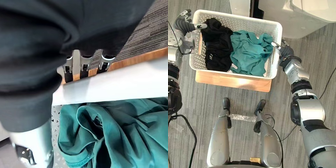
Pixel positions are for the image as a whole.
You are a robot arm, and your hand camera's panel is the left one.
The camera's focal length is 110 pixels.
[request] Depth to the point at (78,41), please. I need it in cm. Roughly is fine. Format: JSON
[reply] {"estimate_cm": 7}
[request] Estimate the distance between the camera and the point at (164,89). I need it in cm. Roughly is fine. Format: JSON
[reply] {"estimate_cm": 8}
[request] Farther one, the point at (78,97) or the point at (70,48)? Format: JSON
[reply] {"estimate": "point at (78,97)"}
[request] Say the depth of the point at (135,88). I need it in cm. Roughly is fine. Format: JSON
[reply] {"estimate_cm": 9}
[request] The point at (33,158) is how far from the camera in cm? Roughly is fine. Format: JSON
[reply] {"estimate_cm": 6}
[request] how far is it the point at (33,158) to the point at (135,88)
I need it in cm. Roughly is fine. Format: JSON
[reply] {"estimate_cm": 9}
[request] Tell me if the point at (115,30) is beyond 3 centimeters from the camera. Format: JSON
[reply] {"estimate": true}
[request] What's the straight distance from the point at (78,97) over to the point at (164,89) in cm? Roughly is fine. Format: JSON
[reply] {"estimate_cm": 8}
